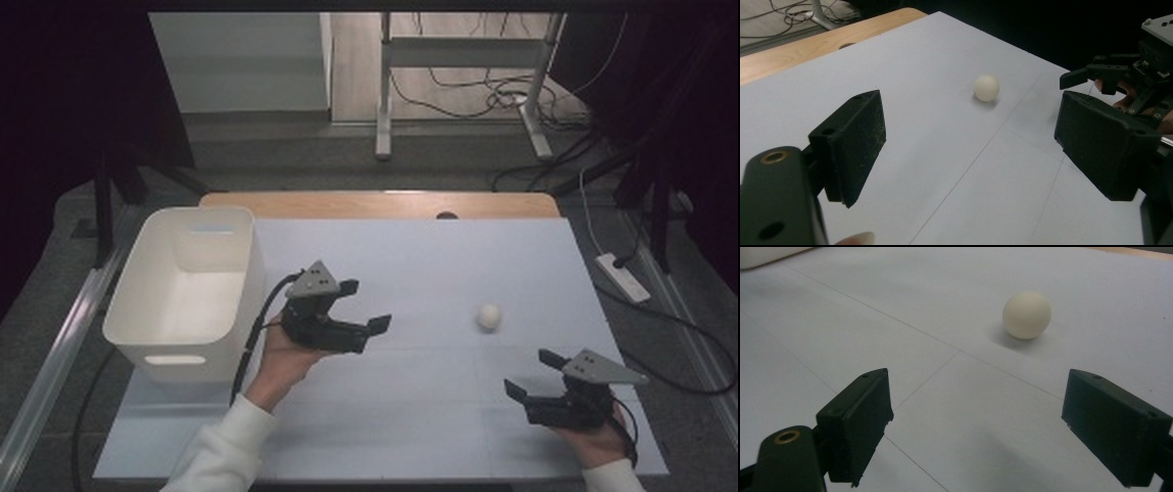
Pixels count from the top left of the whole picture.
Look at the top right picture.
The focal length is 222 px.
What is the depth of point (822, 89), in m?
0.311
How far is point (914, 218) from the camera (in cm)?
21.1
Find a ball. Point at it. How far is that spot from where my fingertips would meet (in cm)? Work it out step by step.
Where the fingertips would meet: pixel (966, 112), depth ~ 10.8 cm
Ball: pixel (985, 89), depth ~ 32.1 cm
Forward = object depth - fingertip depth = 32.1 - 10.8 = 21.3 cm
Right of the fingertips ~ 3.8 cm
Down from the fingertips ~ -4.4 cm
Straight-line distance = sqrt(forward**2 + right**2 + down**2) = sqrt(21.3**2 + 3.8**2 + (-4.4)**2) = 22.1 cm
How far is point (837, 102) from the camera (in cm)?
29.8
